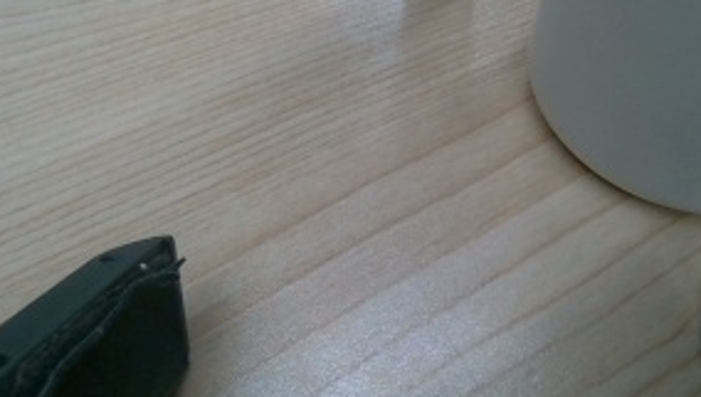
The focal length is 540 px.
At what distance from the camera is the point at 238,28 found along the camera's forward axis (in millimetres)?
137

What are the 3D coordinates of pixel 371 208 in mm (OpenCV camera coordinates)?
(4, 2, 110)

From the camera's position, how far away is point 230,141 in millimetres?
120

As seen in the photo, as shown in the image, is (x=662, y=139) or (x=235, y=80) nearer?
(x=662, y=139)

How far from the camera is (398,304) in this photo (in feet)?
0.326

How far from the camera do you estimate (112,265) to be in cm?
7.4

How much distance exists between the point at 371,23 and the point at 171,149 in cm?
5.7

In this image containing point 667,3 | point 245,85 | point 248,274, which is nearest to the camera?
point 667,3

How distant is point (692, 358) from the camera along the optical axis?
9.0 centimetres

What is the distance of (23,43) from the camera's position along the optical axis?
139 mm

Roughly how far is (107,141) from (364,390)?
0.078 metres

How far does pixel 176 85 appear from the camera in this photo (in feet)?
0.423

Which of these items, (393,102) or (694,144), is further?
(393,102)

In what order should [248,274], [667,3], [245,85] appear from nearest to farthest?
[667,3], [248,274], [245,85]

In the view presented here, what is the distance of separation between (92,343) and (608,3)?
0.296 feet

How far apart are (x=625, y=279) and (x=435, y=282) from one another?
36 millimetres

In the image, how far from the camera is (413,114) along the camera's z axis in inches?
4.73

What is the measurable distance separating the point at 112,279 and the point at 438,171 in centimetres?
6.7

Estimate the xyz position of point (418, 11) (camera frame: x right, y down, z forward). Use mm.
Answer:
(17, -47, 136)

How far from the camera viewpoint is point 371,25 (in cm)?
13.4

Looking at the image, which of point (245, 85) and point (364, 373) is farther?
point (245, 85)

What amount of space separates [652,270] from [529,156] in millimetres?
33

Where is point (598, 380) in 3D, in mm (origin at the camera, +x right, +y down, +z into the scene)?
(44, 32, 90)
